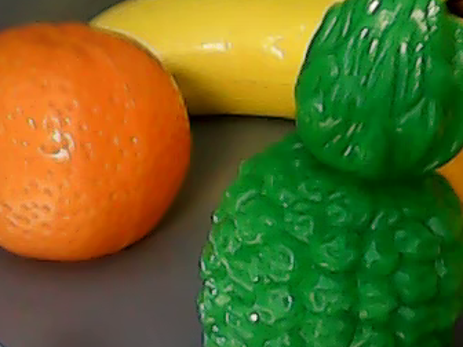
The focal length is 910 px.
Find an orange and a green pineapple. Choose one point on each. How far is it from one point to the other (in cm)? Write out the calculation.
Orange: at (72, 132), depth ≈ 16.7 cm
Green pineapple: at (336, 262), depth ≈ 11.9 cm
Gap in the image plane ≈ 5.4 cm
Depth gap = 16.7 - 11.9 = 4.8 cm
Distance = sqrt(gap in the image plane^2 + depth gap^2) = sqrt(5.4^2 + 4.8^2) = 7.2 cm
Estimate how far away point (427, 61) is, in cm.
11.5
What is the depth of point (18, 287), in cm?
17.7
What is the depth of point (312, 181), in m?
0.123
